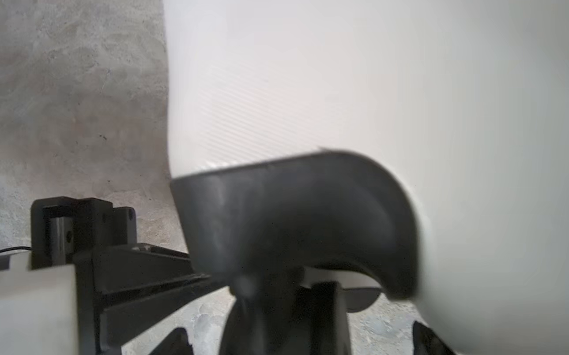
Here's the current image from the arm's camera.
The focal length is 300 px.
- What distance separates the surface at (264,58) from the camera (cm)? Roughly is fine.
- 6cm
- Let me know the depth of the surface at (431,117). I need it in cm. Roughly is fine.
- 5cm
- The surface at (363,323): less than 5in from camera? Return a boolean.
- false
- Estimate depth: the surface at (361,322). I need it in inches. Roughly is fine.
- 11in
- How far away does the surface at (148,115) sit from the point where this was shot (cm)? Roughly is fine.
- 33cm
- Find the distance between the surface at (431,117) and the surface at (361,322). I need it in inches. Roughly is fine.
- 11in
